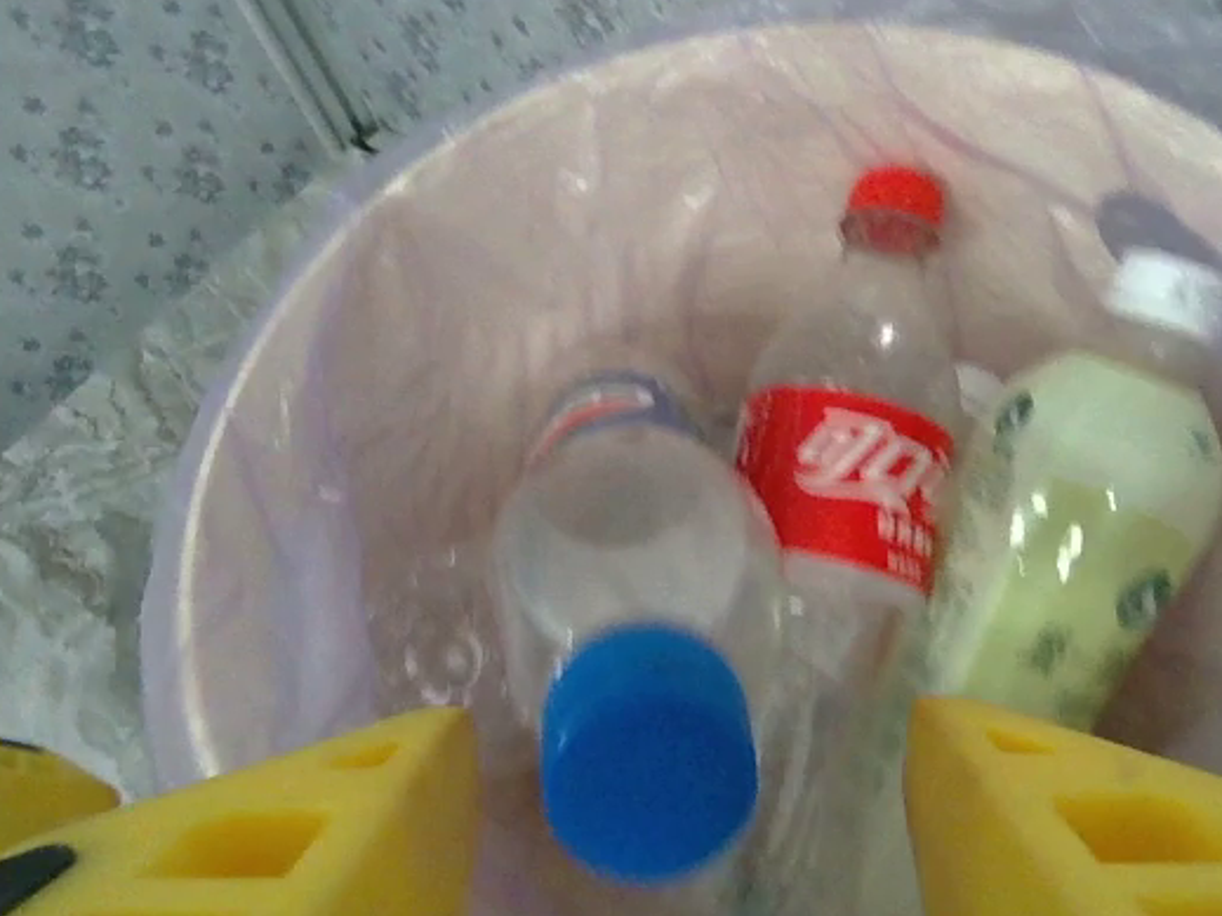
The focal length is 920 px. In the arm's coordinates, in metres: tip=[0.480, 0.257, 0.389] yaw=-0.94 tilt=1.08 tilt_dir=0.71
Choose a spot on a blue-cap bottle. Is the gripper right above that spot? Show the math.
Blue-cap bottle: pixel (636, 658)
Going straight down, the gripper lands at: (722, 804)
Offset right in the image ≈ -0.010 m
Offset up in the image ≈ 0.017 m
Image right, in the arm's axes = (cos(yaw), sin(yaw)) = (cos(-0.94), sin(-0.94)) = (0.590, -0.808)
Image up, in the arm's axes = (-sin(yaw), cos(yaw)) = (0.808, 0.590)
Move = offset right × image right + offset up × image up = -0.010 × (0.590, -0.808) + 0.017 × (0.808, 0.590) = (0.008, 0.018) m
New position = tip + move = (0.480, 0.257) + (0.008, 0.018) = (0.488, 0.275) m
Length of the move = √(0.008² + 0.018²) = 0.01970 m
Lined up (within 0.02 m)? 0.01970 < 0.02, so yes
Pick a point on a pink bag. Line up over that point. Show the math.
Pink bag: pixel (399, 304)
Going straight down, the gripper lands at: (722, 804)
Offset right in the image ≈ -0.092 m
Offset up in the image ≈ 0.147 m
Image right, in the arm's axes = (cos(yaw), sin(yaw)) = (cos(-0.94), sin(-0.94)) = (0.590, -0.808)
Image up, in the arm's axes = (-sin(yaw), cos(yaw)) = (0.808, 0.590)
Move = offset right × image right + offset up × image up = -0.092 × (0.590, -0.808) + 0.147 × (0.808, 0.590) = (0.064, 0.161) m
New position = tip + move = (0.480, 0.257) + (0.064, 0.161) = (0.544, 0.418) m
Length of the move = √(0.064² + 0.161²) = 0.173 m
Lined up before the move (within 0.02 m)? 0.173 ≥ 0.02, so no
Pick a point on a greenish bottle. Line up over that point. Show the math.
Greenish bottle: pixel (1093, 519)
Going straight down, the gripper lands at: (722, 804)
Offset right in the image ≈ 0.080 m
Offset up in the image ≈ 0.075 m
Image right, in the arm's axes = (cos(yaw), sin(yaw)) = (cos(-0.94), sin(-0.94)) = (0.590, -0.808)
Image up, in the arm's axes = (-sin(yaw), cos(yaw)) = (0.808, 0.590)
Move = offset right × image right + offset up × image up = 0.080 × (0.590, -0.808) + 0.075 × (0.808, 0.590) = (0.108, -0.020) m
New position = tip + move = (0.480, 0.257) + (0.108, -0.020) = (0.588, 0.237) m
Length of the move = √(0.108² + (-0.020)²) = 0.110 m
Lined up before the move (within 0.02 m)? 0.110 ≥ 0.02, so no
